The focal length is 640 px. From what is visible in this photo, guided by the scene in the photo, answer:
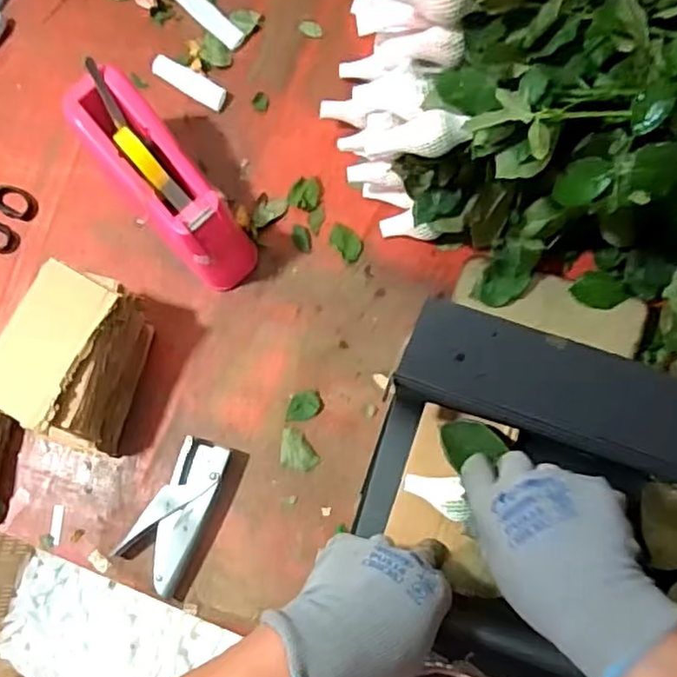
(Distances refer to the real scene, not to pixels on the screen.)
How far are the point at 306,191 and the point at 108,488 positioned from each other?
36.3 cm

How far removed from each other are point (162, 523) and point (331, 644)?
0.980 ft

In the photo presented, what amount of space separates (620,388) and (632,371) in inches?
0.54

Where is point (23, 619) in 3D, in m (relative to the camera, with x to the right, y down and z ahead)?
(-0.686, 0.610, 1.261)

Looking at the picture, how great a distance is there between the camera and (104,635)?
122.7cm

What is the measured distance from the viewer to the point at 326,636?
33.4 cm

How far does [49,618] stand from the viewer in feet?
4.115

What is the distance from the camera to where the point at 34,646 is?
123.2 cm

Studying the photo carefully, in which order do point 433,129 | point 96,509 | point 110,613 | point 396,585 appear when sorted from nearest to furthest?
point 396,585 → point 433,129 → point 96,509 → point 110,613

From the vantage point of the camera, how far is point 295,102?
719 millimetres

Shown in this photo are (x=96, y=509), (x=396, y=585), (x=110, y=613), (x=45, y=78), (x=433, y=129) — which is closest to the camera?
(x=396, y=585)

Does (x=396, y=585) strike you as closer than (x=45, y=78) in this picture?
Yes

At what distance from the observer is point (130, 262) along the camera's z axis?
684 mm

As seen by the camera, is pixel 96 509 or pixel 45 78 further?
pixel 45 78

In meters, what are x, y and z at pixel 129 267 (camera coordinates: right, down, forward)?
(-0.222, -0.067, 0.683)

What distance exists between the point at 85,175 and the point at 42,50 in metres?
0.160

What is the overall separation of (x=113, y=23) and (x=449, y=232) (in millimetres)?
447

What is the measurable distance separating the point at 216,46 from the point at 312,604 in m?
0.606

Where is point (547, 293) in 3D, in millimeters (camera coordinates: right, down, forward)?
(191, -34, 620)

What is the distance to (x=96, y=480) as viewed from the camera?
62.1 cm

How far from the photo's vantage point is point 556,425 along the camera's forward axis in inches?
17.77

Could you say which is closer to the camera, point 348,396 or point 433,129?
point 433,129

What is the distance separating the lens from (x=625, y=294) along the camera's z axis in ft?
2.064
